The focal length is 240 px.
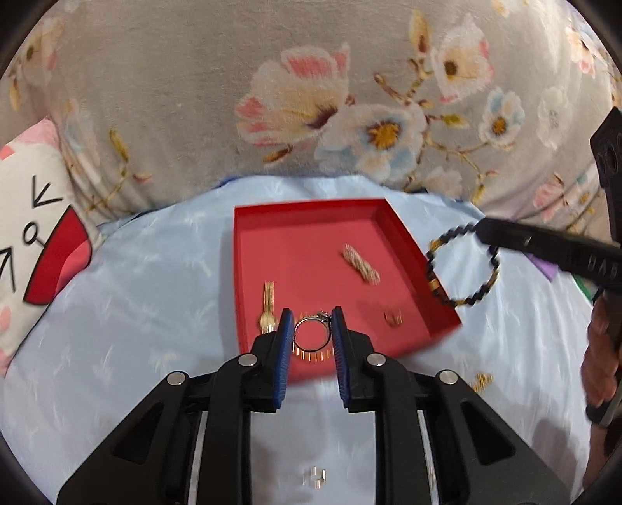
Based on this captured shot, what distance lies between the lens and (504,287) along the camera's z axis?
13.88 inches

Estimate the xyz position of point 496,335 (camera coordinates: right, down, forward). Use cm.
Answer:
(27.9, 12.6, 26.5)

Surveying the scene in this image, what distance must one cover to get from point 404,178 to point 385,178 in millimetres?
53

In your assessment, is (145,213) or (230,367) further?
(145,213)

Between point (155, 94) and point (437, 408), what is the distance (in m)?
0.442

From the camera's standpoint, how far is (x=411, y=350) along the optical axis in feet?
0.754

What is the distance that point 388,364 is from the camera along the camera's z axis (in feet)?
0.238

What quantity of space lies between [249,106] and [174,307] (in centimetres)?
31.0

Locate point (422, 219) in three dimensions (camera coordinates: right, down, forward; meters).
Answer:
(0.215, -0.063, 0.424)

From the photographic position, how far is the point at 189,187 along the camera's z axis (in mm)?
396

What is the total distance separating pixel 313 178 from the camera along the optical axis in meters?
0.422

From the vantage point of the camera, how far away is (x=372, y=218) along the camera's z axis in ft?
1.335

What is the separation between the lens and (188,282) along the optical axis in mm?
296

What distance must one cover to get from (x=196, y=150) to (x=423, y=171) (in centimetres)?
46.6

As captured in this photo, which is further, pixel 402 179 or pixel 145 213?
pixel 402 179

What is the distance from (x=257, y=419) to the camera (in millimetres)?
184

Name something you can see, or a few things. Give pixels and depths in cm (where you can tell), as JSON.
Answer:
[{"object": "small gold ring", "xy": [393, 317]}, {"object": "silver ring", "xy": [312, 333]}, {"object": "red tray", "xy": [307, 208], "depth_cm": 36.3}, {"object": "gold watch", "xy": [267, 307], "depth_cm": 27.4}]
